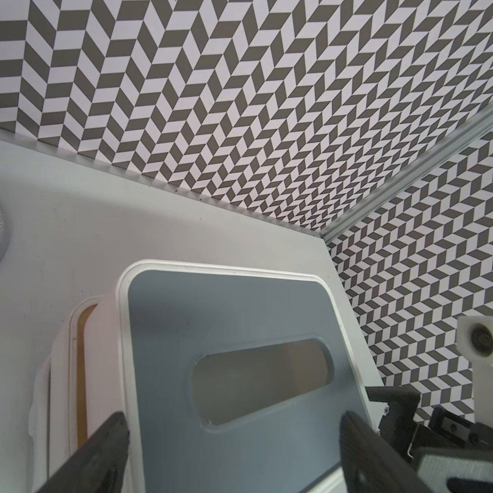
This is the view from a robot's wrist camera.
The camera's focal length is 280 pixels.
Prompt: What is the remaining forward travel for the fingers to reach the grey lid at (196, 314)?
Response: ~6.5 centimetres

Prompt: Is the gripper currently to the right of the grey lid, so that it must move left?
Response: yep

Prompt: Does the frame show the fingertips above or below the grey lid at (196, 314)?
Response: below

